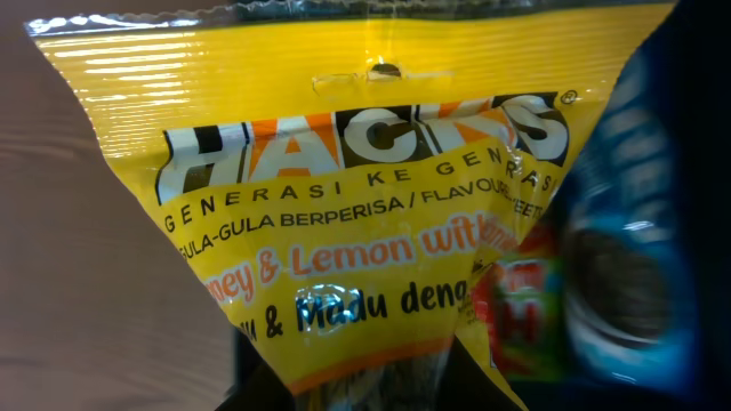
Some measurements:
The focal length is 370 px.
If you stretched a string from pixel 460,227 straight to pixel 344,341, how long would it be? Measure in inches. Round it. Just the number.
1

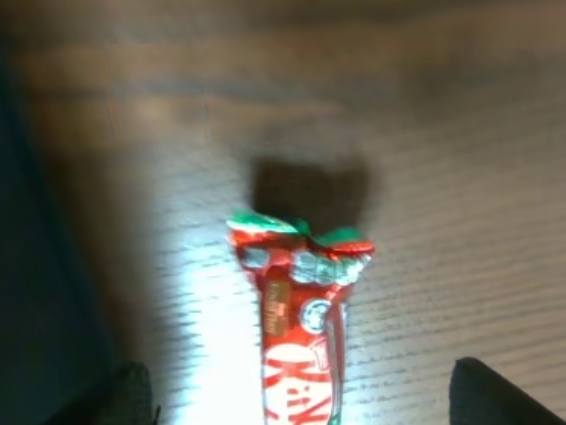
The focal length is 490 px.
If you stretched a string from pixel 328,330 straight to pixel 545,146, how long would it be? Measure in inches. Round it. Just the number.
3

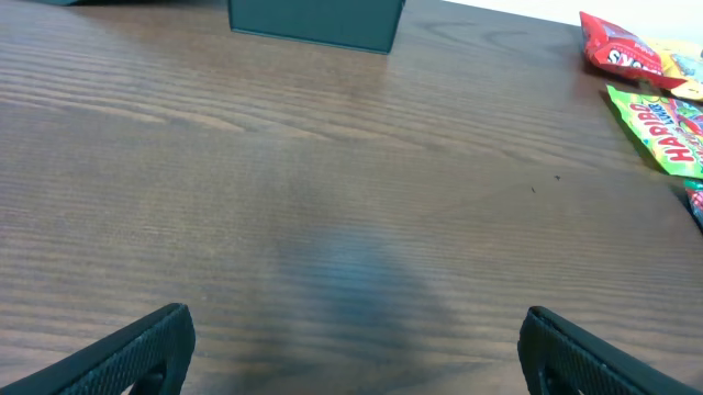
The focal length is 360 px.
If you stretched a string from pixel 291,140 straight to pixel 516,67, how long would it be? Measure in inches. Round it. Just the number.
13

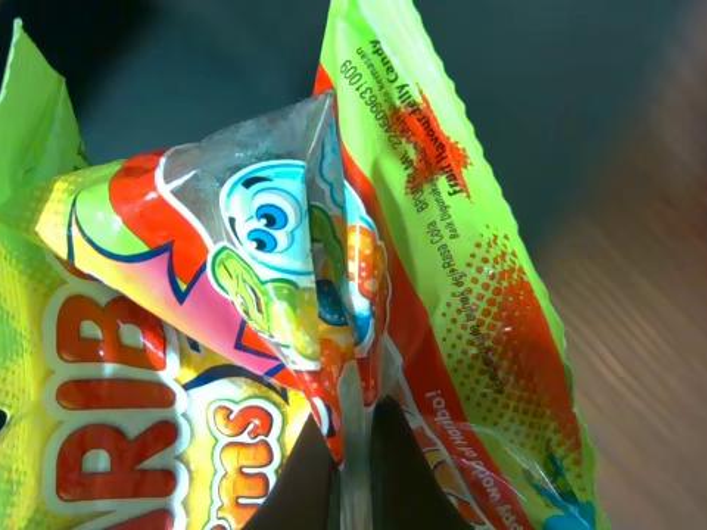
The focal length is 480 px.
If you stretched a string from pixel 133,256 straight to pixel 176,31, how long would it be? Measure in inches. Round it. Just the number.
7

